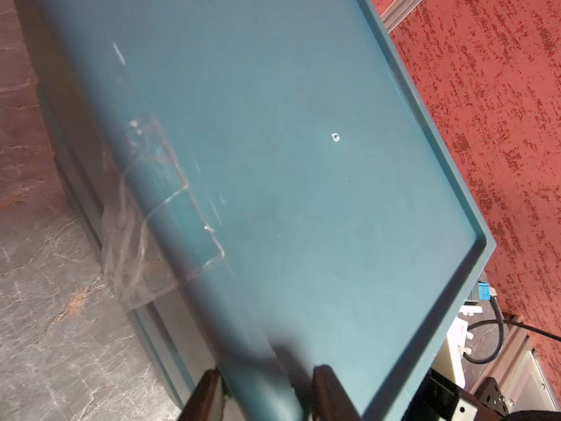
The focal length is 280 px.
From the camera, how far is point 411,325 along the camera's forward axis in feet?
0.446

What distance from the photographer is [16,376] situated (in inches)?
8.13

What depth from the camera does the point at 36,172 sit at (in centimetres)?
25.2

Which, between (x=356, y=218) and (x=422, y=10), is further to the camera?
(x=422, y=10)

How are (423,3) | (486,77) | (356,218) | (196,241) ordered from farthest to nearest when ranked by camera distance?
1. (423,3)
2. (486,77)
3. (356,218)
4. (196,241)

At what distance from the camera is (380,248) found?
13.8 cm

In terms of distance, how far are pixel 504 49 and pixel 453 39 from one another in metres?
0.102

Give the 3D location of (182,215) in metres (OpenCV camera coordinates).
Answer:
(-0.027, 0.001, 0.077)

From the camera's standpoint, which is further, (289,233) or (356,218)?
(356,218)

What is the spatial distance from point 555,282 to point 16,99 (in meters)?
0.931

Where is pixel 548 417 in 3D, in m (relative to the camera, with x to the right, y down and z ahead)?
(0.211, 0.153, 0.226)

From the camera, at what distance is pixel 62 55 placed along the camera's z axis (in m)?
0.077

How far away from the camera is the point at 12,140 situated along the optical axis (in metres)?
0.249

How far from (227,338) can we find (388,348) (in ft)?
0.267

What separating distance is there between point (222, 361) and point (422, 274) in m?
0.119

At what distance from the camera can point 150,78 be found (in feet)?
0.300

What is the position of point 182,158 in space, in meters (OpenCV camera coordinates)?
(-0.032, -0.016, 0.091)

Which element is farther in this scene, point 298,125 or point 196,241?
point 298,125

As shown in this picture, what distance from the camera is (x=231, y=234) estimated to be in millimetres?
95

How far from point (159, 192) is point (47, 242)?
0.242 metres

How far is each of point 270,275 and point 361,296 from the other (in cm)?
4.7

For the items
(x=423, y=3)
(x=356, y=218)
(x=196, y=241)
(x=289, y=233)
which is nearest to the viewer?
(x=196, y=241)

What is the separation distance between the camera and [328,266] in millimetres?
116
